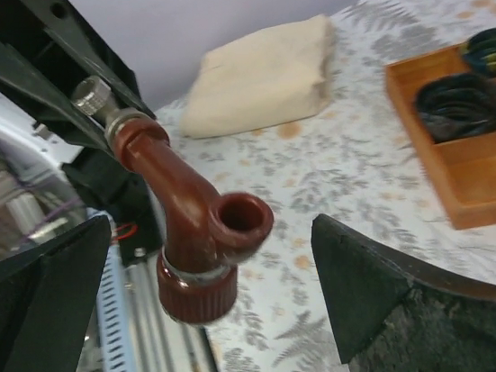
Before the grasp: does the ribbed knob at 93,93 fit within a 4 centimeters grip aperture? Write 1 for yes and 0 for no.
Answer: 1
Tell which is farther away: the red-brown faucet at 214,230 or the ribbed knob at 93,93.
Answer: the ribbed knob
